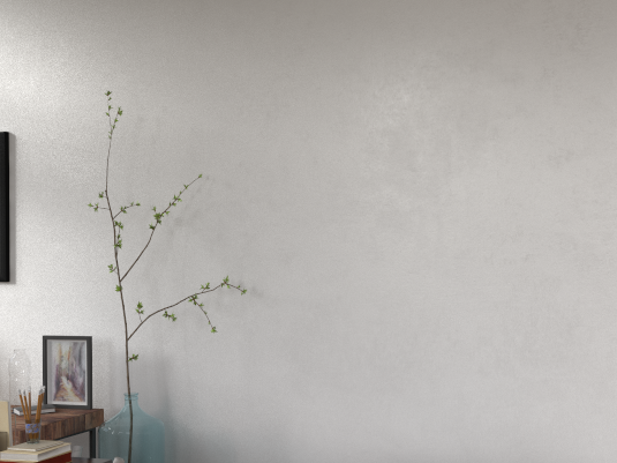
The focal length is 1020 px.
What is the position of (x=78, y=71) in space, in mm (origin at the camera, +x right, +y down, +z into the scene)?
(-1210, -852, 5601)

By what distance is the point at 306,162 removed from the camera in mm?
5079

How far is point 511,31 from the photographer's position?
4676 mm

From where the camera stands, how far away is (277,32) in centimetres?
515

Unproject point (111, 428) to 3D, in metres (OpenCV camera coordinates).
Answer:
(-0.93, 0.94, 5.00)

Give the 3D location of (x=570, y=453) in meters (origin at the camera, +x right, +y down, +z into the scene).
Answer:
(1.19, 1.01, 4.55)

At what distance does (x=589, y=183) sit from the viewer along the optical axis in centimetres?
453

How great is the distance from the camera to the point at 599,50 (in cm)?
452

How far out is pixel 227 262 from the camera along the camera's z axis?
17.2ft

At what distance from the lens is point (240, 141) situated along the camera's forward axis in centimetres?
522

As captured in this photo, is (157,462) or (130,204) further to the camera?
(130,204)

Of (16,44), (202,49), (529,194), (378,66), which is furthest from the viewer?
(16,44)

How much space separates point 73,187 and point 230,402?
144cm

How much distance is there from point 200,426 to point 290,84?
1.79 meters

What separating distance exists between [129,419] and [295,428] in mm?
797

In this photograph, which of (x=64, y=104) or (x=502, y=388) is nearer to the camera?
(x=502, y=388)

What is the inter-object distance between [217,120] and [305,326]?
114 centimetres

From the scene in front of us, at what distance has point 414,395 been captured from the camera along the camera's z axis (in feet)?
15.9

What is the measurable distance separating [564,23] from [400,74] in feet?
2.66

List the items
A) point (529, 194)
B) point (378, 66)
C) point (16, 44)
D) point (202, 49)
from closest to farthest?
point (529, 194) → point (378, 66) → point (202, 49) → point (16, 44)

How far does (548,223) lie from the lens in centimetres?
460

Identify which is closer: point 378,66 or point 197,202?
point 378,66

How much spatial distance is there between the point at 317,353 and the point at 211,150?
1.17 meters
